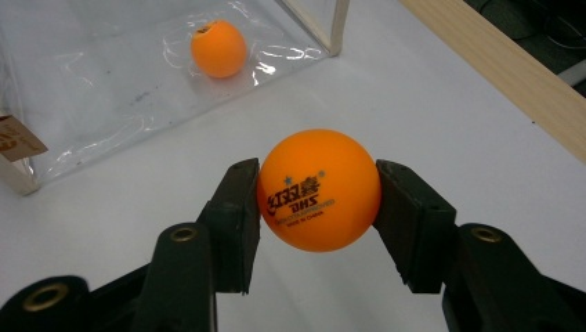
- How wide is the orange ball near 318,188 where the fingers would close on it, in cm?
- Close to 3.2 centimeters.
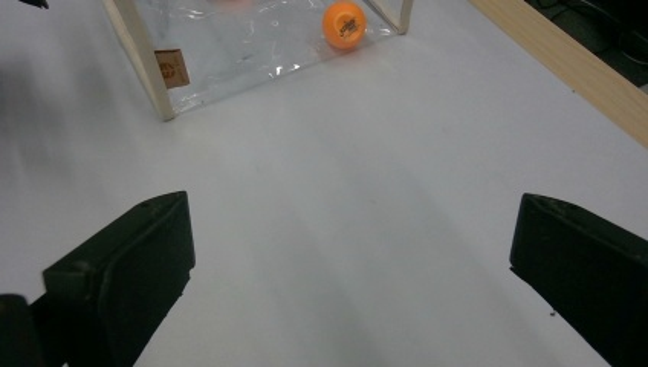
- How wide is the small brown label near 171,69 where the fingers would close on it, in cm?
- Close to 1.7 centimeters.
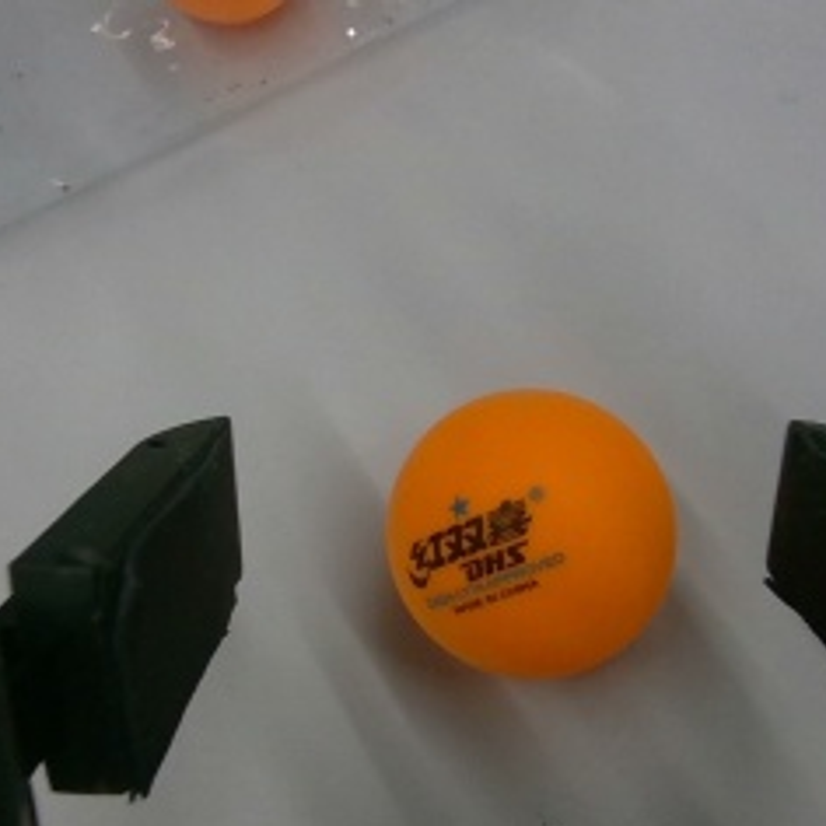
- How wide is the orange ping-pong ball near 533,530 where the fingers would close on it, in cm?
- Close to 3.7 centimeters.
